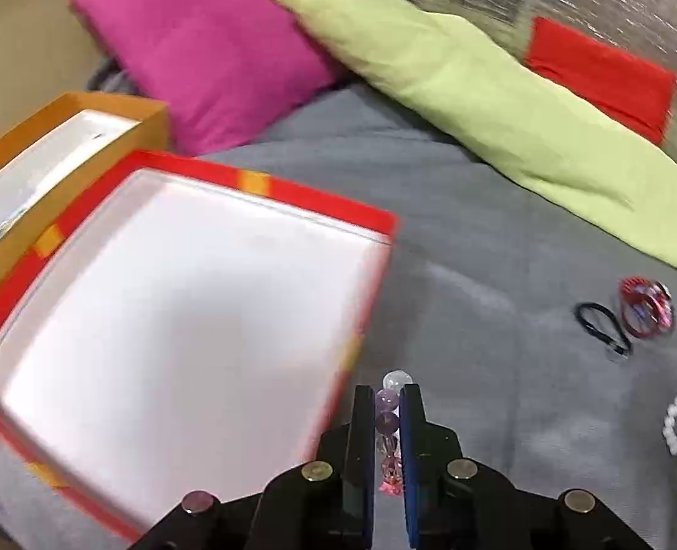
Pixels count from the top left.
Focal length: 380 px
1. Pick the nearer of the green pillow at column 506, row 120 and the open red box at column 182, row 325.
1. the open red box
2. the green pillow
1
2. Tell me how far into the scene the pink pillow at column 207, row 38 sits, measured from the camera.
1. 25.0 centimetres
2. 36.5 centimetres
2
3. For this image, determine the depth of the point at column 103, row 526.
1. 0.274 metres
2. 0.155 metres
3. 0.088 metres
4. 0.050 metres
2
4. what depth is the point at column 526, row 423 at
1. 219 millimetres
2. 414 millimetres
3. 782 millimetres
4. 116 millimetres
1
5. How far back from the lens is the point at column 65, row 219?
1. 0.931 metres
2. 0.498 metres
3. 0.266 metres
3
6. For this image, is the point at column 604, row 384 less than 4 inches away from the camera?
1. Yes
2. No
2
